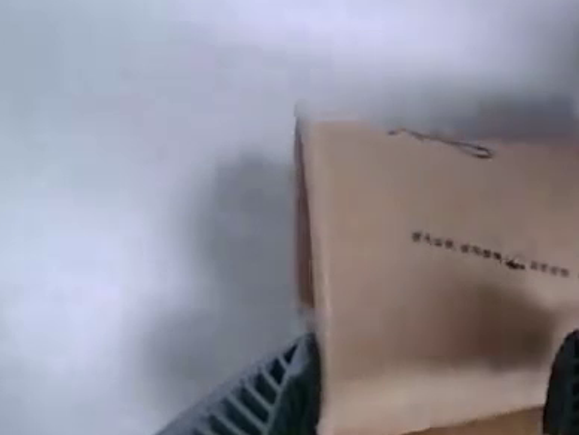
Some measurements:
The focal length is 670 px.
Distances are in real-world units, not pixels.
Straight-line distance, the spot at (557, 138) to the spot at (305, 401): 4 inches.
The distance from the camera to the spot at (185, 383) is 8 inches.
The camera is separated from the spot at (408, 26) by 7 inches.
